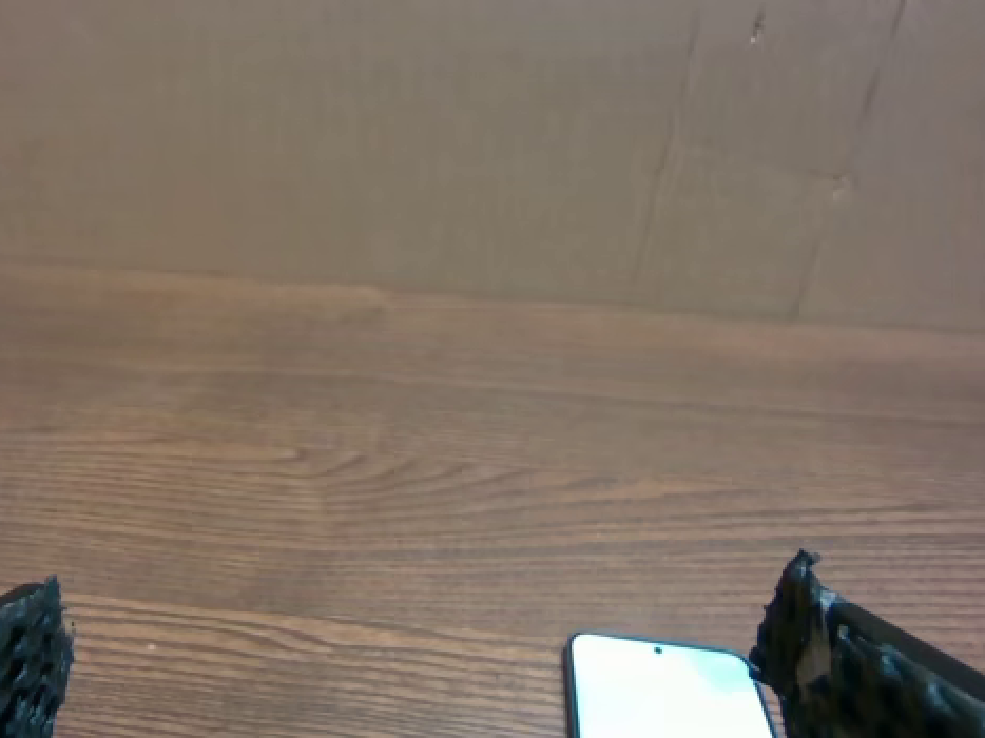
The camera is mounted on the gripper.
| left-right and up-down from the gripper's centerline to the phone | 10.7cm right; 16.0cm down. |
